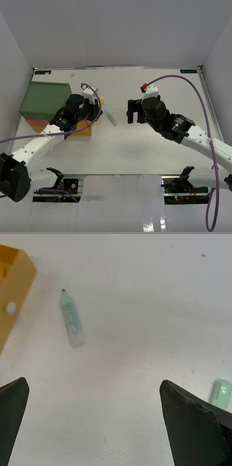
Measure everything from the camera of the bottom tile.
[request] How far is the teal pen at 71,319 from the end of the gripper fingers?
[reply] 0.260 m.
